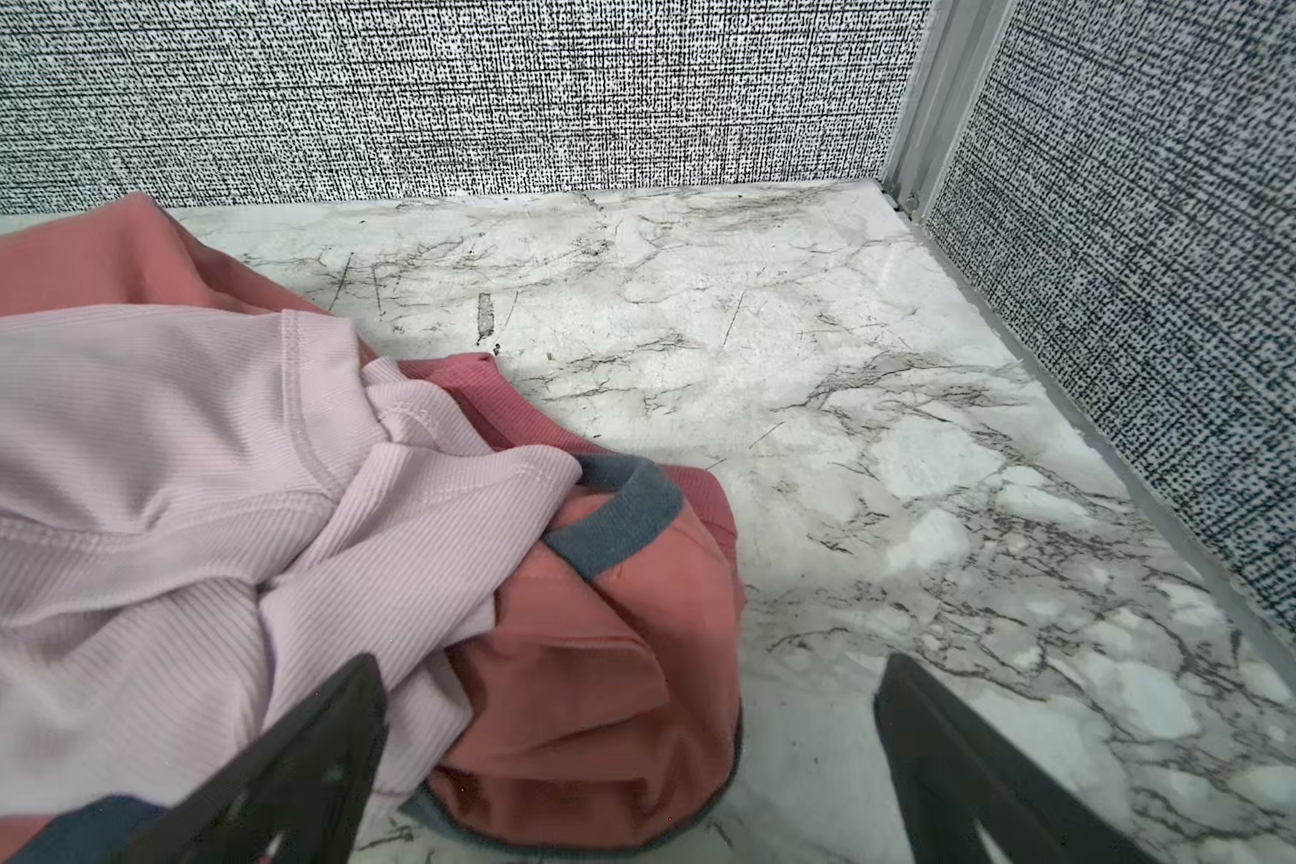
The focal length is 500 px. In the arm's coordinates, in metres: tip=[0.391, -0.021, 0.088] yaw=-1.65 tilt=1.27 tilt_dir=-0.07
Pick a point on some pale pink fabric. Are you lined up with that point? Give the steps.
Pale pink fabric: at (225, 511)
Going straight down, the gripper lands at: (633, 744)
Gap right in the image ≈ -0.114 m
Gap up in the image ≈ 0.048 m
Image right, in the arm's axes = (cos(yaw), sin(yaw)) = (cos(-1.65), sin(-1.65)) = (-0.079, -0.997)
Image up, in the arm's axes = (-sin(yaw), cos(yaw)) = (0.997, -0.079)
Move = gap right × image right + gap up × image up = -0.114 × (-0.079, -0.997) + 0.048 × (0.997, -0.079) = (0.057, 0.110) m
Goal = tip + move = (0.391, -0.021) + (0.057, 0.110) = (0.448, 0.089) m
Length of the move = √(0.057² + 0.110²) = 0.124 m
Lined up (within 0.02 m)? 0.124 ≥ 0.02, so no
